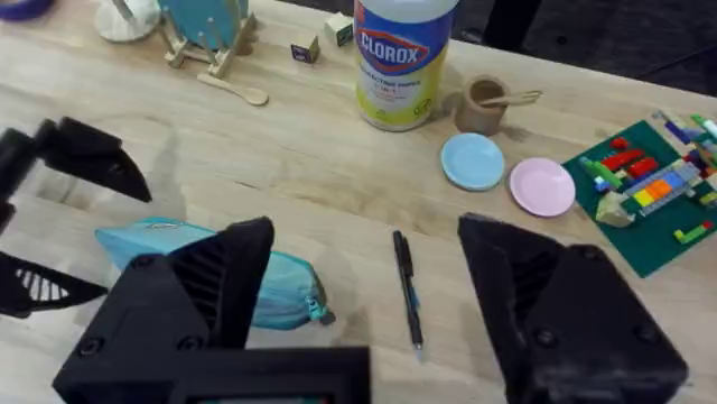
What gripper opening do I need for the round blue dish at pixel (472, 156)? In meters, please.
Approximately 0.077 m.
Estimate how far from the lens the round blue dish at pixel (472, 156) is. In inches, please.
Approximately 20.5 in.
